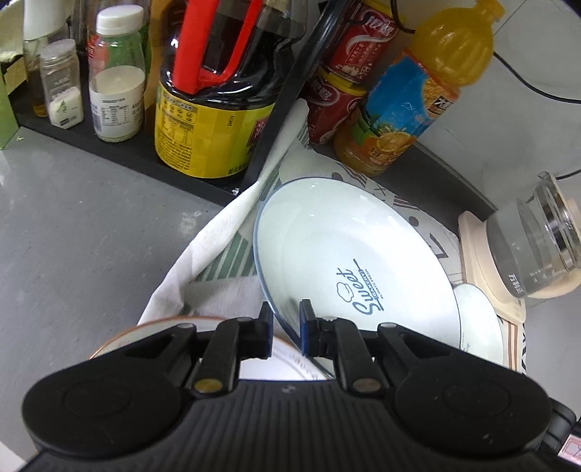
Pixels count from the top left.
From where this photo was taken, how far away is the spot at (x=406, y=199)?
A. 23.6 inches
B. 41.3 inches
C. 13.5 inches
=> C
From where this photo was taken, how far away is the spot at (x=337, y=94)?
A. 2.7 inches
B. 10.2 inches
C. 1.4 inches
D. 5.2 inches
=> B
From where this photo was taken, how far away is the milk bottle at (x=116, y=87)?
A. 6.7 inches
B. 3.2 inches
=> A
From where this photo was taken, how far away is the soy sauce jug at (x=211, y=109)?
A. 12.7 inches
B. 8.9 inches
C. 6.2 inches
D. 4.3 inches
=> C
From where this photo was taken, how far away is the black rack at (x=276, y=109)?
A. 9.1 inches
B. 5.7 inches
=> B
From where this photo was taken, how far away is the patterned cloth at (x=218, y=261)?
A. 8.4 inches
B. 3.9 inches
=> A
